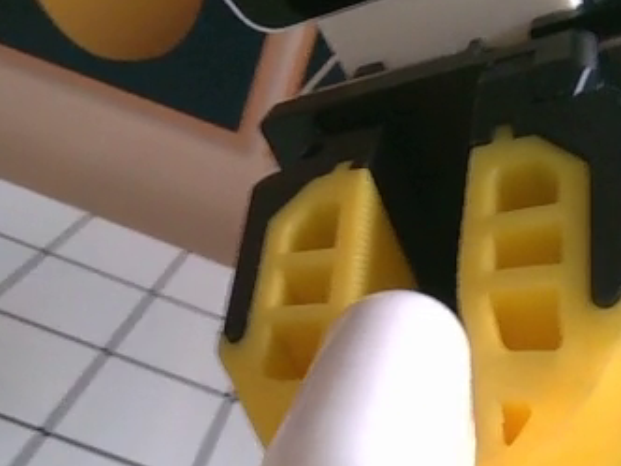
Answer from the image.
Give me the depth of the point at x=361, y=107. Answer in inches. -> I'd say 6.0 in.
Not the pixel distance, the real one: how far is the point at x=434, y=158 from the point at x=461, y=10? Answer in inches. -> My estimate is 1.2 in.
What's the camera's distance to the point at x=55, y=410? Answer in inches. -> It's 19.6 in away.
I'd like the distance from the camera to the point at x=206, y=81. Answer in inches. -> Approximately 29.5 in.
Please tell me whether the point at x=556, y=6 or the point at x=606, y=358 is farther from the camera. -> Probably the point at x=556, y=6.
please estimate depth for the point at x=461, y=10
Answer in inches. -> Approximately 5.9 in.
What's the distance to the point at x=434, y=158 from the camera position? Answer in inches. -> 5.9 in.
